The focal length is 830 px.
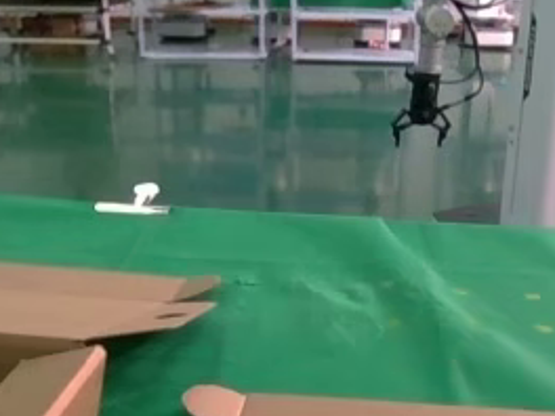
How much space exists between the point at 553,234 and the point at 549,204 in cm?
76.7

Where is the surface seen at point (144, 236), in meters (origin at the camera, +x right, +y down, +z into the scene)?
(-0.123, 0.027, 0.774)

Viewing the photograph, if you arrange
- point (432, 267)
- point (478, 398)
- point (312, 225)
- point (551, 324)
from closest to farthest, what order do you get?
point (478, 398), point (551, 324), point (432, 267), point (312, 225)

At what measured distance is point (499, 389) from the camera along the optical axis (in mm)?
530

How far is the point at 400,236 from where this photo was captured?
2.595 feet

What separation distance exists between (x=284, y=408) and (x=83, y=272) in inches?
10.26

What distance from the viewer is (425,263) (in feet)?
2.403

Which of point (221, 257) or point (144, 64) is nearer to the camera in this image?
point (221, 257)

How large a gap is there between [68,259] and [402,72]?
15.003ft

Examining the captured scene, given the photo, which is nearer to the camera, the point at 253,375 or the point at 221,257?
the point at 253,375

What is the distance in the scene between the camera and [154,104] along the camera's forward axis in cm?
447.1

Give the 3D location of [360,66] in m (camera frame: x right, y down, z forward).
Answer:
(0.529, -0.890, 5.248)

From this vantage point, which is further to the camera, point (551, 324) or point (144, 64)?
point (144, 64)

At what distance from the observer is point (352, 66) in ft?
17.276

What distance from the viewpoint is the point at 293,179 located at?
10.857 feet

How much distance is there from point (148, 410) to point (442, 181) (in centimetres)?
291.8

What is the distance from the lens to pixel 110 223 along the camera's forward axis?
800 millimetres

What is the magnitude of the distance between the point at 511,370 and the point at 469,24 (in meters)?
1.486

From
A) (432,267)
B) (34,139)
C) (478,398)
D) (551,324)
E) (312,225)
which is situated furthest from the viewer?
(34,139)

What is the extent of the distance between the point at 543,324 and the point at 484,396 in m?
0.129

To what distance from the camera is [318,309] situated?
0.643 metres

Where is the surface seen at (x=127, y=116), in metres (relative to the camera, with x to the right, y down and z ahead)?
(-0.748, -0.454, 4.227)

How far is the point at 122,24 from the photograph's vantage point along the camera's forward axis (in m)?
5.968
